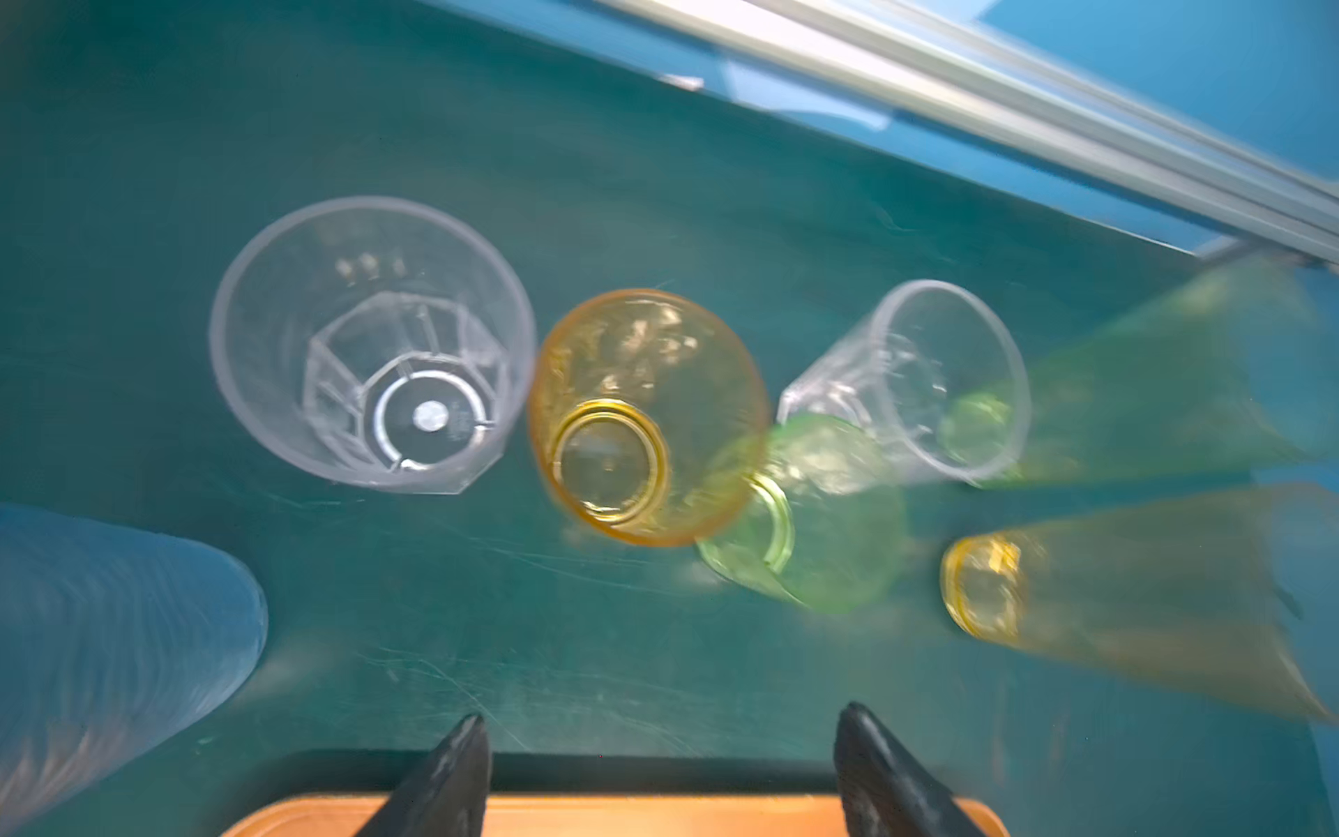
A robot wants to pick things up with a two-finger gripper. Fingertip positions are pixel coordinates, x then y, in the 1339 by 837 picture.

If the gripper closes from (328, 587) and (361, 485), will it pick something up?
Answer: No

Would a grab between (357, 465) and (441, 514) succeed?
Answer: No

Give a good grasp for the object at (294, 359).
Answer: [[509, 513], [555, 300]]

